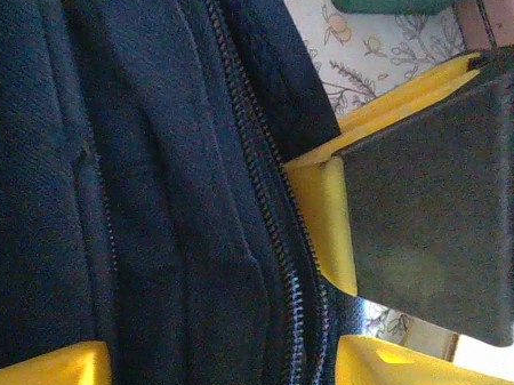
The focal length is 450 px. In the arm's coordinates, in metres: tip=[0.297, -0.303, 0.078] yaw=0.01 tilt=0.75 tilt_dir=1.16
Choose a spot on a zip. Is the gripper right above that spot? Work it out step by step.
Zip: pixel (286, 266)
Where the gripper would land: (223, 361)
Error right in the image ≈ 0.009 m
Error up in the image ≈ 0.019 m
Image right, in the arm's axes = (cos(yaw), sin(yaw)) = (cos(0.01), sin(0.01)) = (1.000, 0.010)
Image up, in the arm's axes = (-sin(yaw), cos(yaw)) = (-0.010, 1.000)
Move = error right × image right + error up × image up = 0.009 × (1.000, 0.010) + 0.019 × (-0.010, 1.000) = (0.009, 0.019) m
Target = tip + move = (0.297, -0.303) + (0.009, 0.019) = (0.306, -0.284) m
Distance to move = √(0.009² + 0.019²) = 0.021 m
Lined up (within 0.02 m)? 0.021 ≥ 0.02, so no
